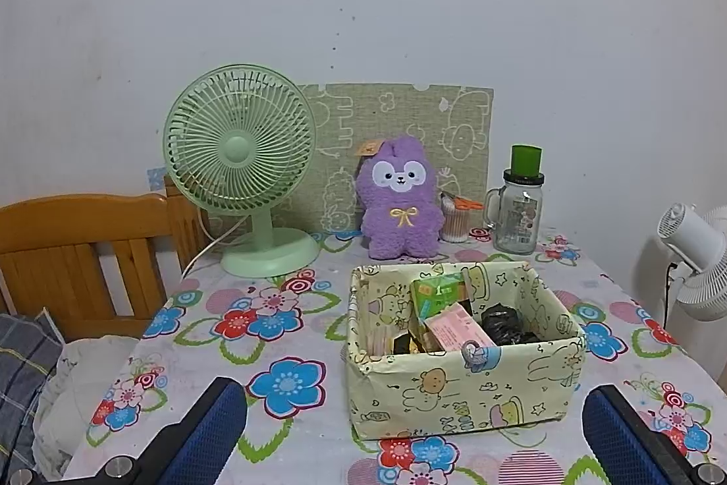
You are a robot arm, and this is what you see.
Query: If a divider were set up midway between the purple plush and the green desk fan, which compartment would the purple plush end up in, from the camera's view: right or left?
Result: Right.
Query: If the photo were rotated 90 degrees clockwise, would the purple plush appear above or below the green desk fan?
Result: Below.
